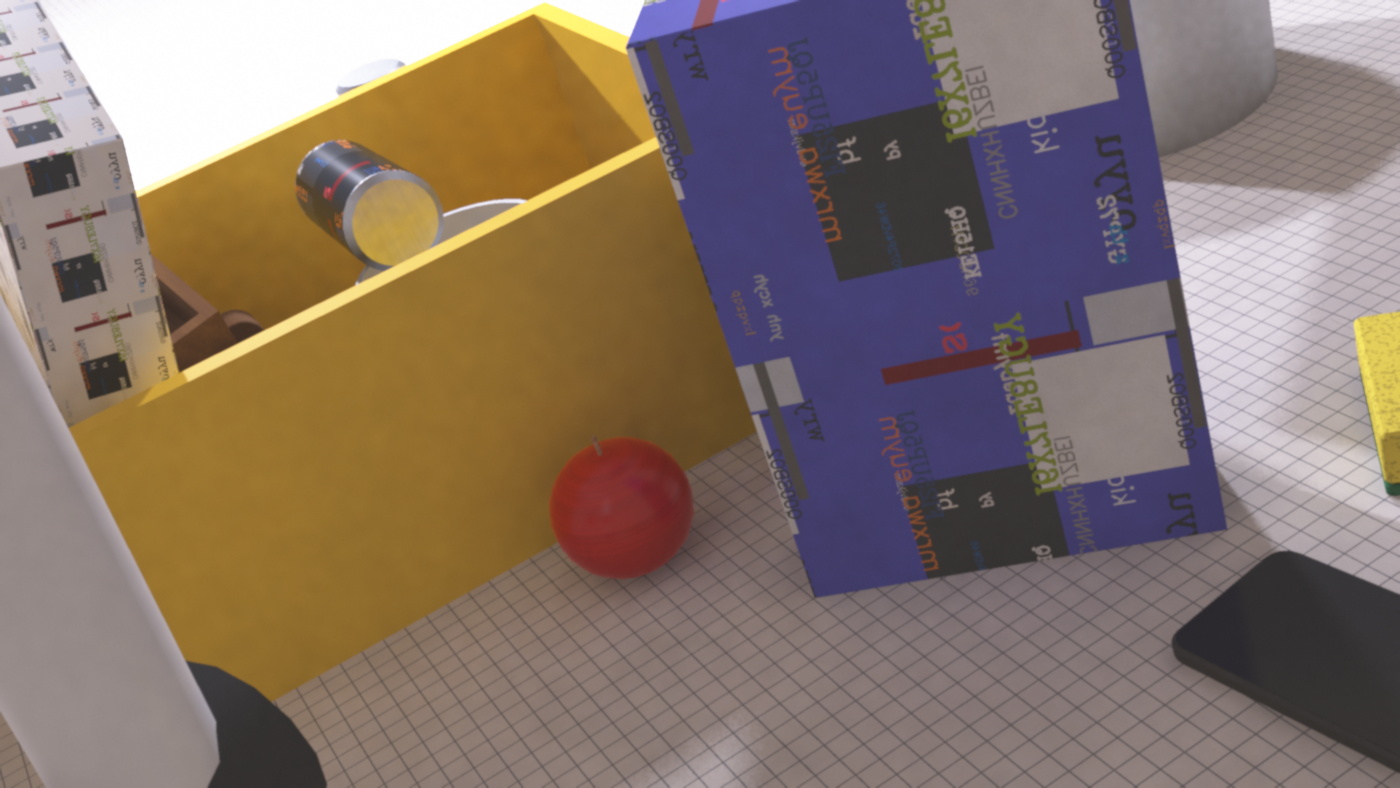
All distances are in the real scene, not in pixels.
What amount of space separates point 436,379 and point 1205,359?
37.6cm

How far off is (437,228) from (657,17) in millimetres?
268

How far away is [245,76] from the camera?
5.931 feet

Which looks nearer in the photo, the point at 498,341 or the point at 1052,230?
the point at 1052,230

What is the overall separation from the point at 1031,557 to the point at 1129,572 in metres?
0.044

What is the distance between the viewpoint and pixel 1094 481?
0.733m

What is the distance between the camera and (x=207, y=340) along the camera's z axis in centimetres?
90.0

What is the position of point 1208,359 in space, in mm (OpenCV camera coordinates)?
(250, -17, 851)

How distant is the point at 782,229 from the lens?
68.5 centimetres

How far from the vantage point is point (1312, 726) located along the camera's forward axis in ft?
2.068

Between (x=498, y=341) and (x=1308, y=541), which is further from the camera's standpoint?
(x=498, y=341)

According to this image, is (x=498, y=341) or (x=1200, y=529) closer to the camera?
(x=1200, y=529)

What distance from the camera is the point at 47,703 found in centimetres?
46.7

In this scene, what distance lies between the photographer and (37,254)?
740 millimetres

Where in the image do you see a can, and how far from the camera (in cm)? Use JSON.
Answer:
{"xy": [369, 203], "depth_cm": 88.2}

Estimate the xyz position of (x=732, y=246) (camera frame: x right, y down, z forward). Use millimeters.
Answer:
(13, -59, 692)

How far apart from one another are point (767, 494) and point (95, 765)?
1.442 feet

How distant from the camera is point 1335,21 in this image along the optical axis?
3.701 ft
